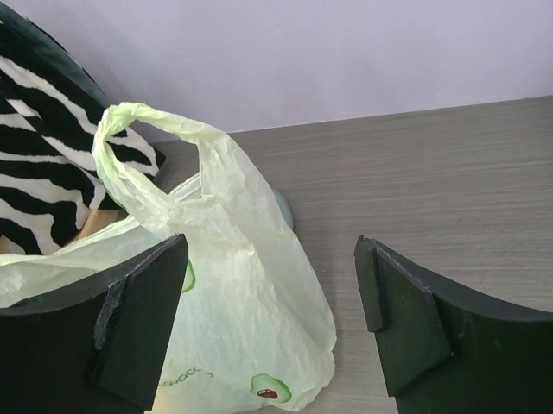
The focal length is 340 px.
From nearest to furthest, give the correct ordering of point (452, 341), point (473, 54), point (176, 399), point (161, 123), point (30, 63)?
point (452, 341) → point (161, 123) → point (176, 399) → point (30, 63) → point (473, 54)

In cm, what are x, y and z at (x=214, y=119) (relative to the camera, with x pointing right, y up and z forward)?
(-13.8, 19.0, 73.8)

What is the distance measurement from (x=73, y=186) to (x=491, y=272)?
730mm

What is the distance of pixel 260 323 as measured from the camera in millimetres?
320

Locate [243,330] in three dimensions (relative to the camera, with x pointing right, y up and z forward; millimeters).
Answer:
(-33, -120, 326)

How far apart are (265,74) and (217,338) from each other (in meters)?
0.478

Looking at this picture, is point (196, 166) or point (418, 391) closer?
point (418, 391)

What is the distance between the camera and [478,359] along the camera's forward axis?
0.064m

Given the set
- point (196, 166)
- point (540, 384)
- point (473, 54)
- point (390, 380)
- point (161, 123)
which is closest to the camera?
point (540, 384)

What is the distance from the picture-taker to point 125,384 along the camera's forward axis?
0.300 feet

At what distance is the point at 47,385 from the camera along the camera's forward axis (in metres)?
0.063

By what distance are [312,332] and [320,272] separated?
156 mm

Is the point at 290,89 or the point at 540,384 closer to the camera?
the point at 540,384

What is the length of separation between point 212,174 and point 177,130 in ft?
0.163

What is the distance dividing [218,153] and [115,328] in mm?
215

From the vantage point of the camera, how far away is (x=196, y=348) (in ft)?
1.143

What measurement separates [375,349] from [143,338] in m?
0.416

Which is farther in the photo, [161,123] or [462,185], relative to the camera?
[462,185]

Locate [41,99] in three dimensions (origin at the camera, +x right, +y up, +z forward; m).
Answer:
(-0.362, 0.164, 0.513)

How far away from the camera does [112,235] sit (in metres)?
0.346

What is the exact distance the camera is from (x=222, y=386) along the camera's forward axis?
1.205ft

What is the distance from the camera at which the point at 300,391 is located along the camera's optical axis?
0.356m

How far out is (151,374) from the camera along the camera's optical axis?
4.24 inches
